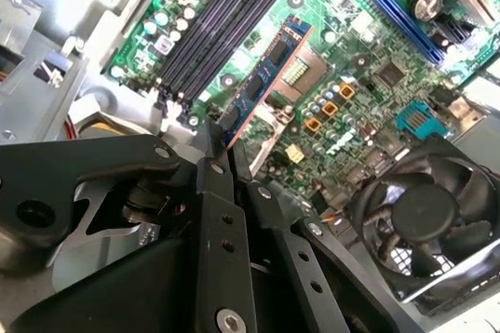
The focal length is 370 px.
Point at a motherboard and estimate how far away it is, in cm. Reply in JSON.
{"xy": [401, 10], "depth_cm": 26.4}
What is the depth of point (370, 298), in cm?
9.3
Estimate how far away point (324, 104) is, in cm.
29.9
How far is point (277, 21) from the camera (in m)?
0.27
